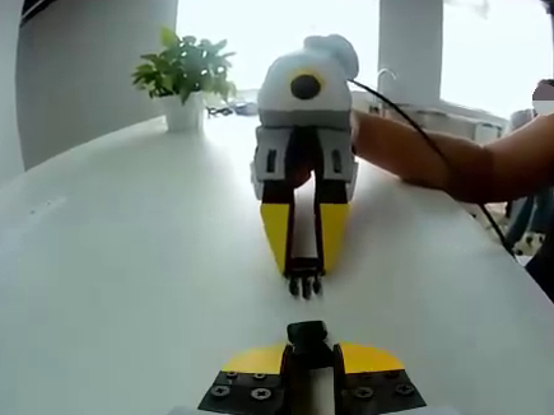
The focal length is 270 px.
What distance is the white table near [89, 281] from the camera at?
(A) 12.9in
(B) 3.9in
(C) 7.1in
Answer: (C)
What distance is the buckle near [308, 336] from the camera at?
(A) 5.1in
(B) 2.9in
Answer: (A)
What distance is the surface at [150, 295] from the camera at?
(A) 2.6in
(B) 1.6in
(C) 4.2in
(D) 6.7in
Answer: (D)
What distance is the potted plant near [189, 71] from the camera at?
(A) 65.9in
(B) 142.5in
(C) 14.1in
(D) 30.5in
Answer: (D)
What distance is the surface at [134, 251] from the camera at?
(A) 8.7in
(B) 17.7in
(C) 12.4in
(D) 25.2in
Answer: (A)
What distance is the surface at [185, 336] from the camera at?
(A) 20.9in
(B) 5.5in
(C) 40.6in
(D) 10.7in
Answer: (B)
